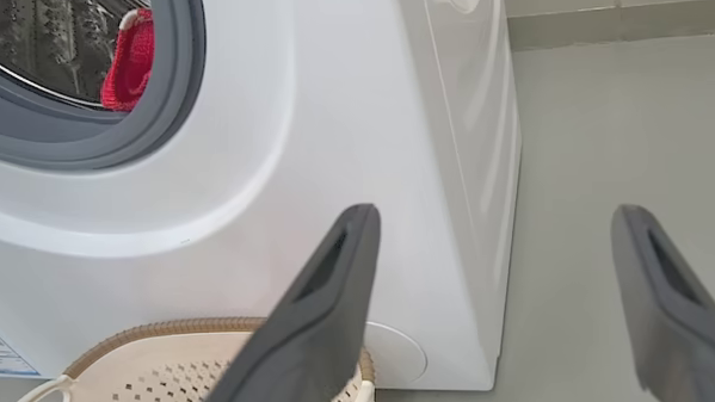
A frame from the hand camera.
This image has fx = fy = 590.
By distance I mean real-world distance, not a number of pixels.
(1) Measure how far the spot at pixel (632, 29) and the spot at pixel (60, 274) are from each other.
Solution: About 99.6 centimeters.
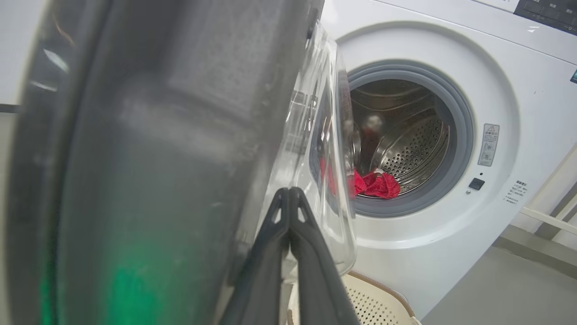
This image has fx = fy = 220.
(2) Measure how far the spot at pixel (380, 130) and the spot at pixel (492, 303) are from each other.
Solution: About 80.0 centimeters.
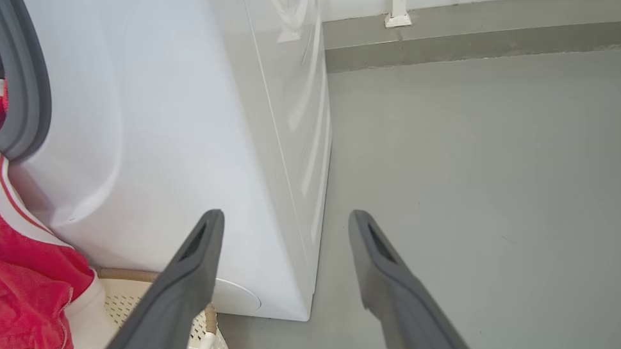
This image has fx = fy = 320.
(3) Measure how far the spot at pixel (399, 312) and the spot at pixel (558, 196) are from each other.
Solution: About 61.9 centimeters.
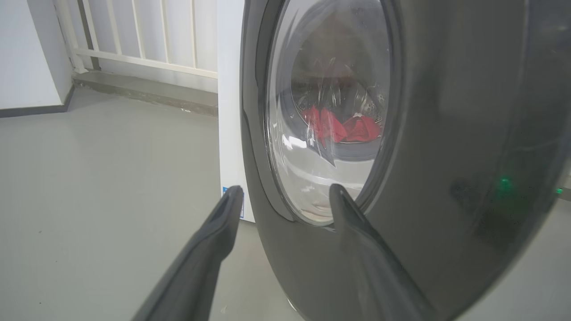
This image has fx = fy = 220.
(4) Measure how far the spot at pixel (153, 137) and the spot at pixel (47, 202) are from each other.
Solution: About 53.3 centimeters.
